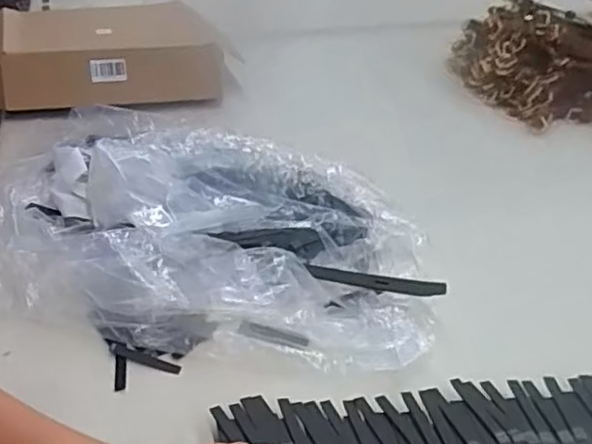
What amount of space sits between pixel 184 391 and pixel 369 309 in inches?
7.21

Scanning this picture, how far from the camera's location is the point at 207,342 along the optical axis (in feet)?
1.711

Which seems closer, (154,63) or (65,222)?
(65,222)

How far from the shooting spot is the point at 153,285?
0.510 metres

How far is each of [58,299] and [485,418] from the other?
0.352 metres

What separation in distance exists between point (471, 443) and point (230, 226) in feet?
0.922

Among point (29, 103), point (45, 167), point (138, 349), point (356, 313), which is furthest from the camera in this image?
point (29, 103)

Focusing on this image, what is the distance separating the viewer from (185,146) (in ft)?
2.419

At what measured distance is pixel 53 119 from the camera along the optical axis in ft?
2.893

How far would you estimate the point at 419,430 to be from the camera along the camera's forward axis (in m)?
0.455

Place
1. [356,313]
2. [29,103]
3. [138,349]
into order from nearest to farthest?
[138,349], [356,313], [29,103]

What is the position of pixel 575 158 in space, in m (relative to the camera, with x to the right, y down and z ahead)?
(0.362, -0.082, 0.917)

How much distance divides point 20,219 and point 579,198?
653 millimetres

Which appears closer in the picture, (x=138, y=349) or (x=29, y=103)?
(x=138, y=349)

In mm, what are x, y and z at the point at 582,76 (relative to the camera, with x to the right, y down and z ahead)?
(415, -215, 1038)

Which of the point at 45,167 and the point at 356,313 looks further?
the point at 45,167

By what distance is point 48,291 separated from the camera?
0.526 metres

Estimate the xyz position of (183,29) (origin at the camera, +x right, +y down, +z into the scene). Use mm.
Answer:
(-182, -300, 987)

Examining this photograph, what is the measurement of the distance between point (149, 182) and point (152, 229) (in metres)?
0.075

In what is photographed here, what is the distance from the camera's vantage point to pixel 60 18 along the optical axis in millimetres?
1043

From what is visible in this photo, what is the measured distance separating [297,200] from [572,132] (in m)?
0.503

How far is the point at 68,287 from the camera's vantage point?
0.523 m

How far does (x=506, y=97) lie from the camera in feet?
3.425
